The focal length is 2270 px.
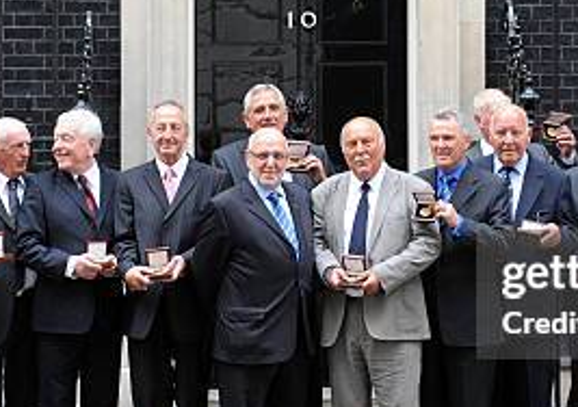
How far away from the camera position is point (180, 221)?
10.4 m

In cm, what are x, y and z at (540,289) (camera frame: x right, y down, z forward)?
(118, 40, 1063)

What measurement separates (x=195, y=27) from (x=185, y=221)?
403 centimetres

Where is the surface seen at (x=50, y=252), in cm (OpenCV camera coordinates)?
(-108, 22, 1036)

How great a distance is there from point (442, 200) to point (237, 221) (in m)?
1.01

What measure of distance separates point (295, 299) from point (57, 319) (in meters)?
1.11

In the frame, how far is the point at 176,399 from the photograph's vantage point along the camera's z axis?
10.6 metres

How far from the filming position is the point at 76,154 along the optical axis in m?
10.5

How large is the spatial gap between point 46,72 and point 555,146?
3532 mm

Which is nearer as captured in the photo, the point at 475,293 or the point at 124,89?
the point at 475,293

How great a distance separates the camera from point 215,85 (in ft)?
46.8

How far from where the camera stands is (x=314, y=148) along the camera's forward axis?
11537mm

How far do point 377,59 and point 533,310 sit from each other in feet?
12.9

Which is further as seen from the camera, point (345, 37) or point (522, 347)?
point (345, 37)

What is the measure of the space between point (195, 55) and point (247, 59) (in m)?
0.33

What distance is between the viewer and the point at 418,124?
14.0m

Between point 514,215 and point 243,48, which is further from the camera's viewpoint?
point 243,48

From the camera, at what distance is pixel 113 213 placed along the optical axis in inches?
413

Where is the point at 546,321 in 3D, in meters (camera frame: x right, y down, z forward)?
(1.23, 0.56, 10.78)

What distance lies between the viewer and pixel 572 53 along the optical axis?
45.8 feet

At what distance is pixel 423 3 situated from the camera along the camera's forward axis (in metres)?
13.9
